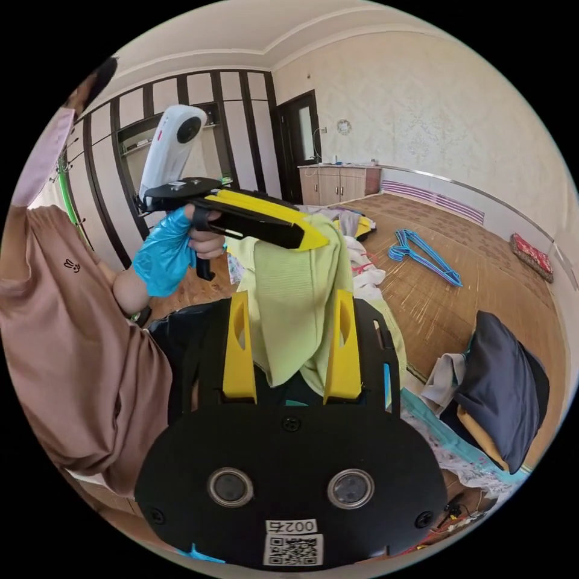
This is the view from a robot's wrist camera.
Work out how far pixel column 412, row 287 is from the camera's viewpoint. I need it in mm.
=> I'd say 542 mm.
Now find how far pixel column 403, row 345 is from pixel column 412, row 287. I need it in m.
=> Close to 0.292 m.
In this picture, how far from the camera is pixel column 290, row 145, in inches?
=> The depth is 112.3 in.
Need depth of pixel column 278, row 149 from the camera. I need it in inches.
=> Its depth is about 115.2 in.
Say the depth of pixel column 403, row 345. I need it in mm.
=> The depth is 362 mm.
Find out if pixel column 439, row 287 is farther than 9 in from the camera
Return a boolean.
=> true
